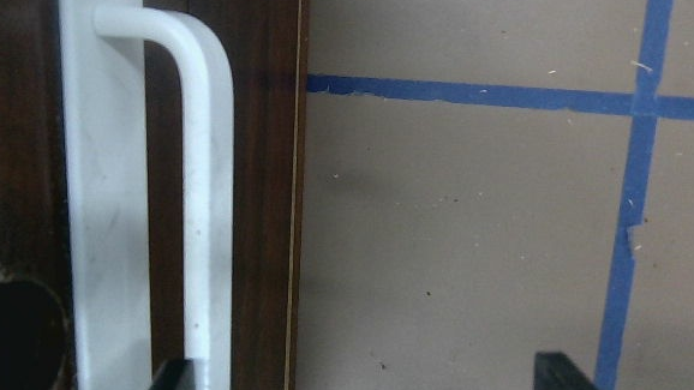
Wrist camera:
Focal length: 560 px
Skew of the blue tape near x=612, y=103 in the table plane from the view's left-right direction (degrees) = 3
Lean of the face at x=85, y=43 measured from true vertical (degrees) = 7
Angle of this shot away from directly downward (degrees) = 21
